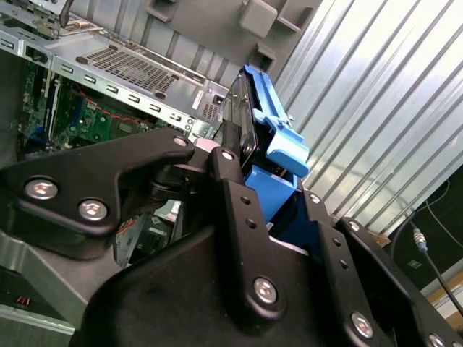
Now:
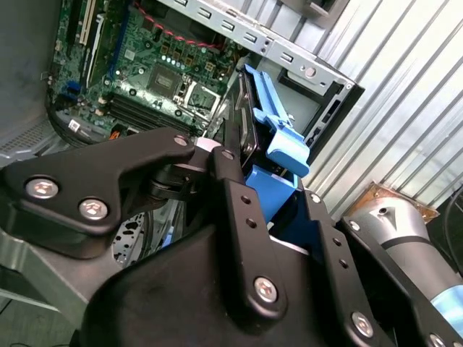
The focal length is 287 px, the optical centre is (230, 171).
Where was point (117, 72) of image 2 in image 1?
[80, 121]
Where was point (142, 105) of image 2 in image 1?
hidden
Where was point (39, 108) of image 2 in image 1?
[11, 150]
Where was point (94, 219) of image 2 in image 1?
on the gripper
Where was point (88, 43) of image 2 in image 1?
[48, 103]
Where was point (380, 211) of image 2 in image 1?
hidden
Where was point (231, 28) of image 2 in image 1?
[158, 110]
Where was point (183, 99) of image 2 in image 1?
hidden
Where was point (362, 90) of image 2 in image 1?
hidden
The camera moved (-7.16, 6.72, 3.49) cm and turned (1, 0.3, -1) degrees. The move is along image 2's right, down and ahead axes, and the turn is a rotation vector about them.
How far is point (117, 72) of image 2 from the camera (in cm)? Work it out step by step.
In image 1: (80, 121)
Lens distortion: small
With the camera's turn undone = (80, 121) rotated by (-1, -0.3, 1) degrees = (79, 123)
Parallax in y = 123 - 72 = 51 px
Pixels from centre = 123 - 171 = -48 px
Depth = (focal length * move down - pixels from centre * move ahead) / parallax = (287 * 6.72 - (-48) * 3.49) / 51 = (1928.64 - (-167.52)) / 51 = 2096.16 / 51 = 41.1 cm
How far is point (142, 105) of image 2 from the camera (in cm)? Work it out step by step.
In image 1: hidden, so can't triangulate
Estimated depth: about 44.4 cm
